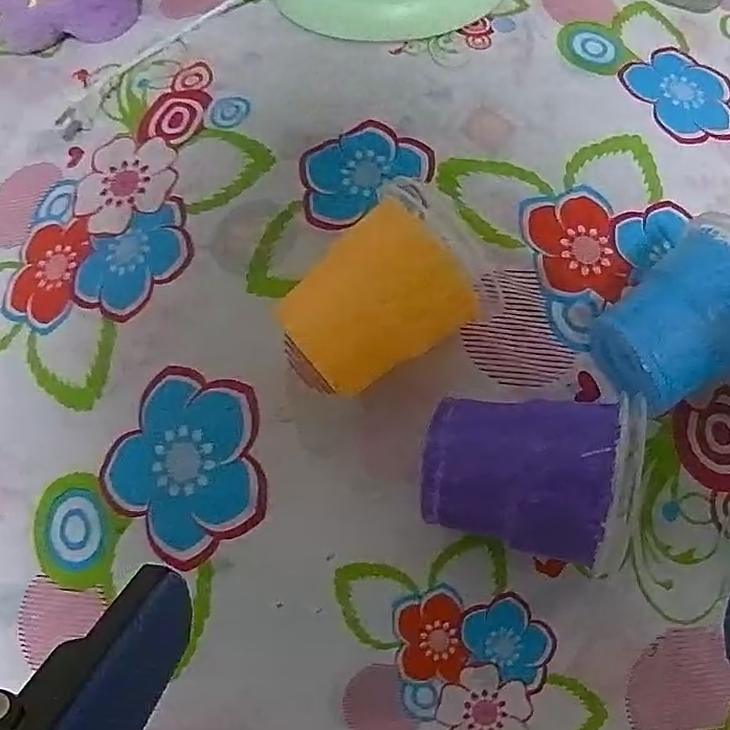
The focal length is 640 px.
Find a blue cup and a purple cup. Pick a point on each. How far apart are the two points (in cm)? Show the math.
Blue cup: at (700, 323), depth ≈ 26.0 cm
Purple cup: at (518, 474), depth ≈ 23.2 cm
Offset across the image ≈ 10.1 cm
Depth offset = 26.0 - 23.2 = 2.8 cm
Distance = √(offset across the image² + depth offset²) = √(10.1² + 2.8²) = 10.5 cm
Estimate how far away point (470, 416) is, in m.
0.25
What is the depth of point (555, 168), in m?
0.35
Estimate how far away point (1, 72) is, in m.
0.38
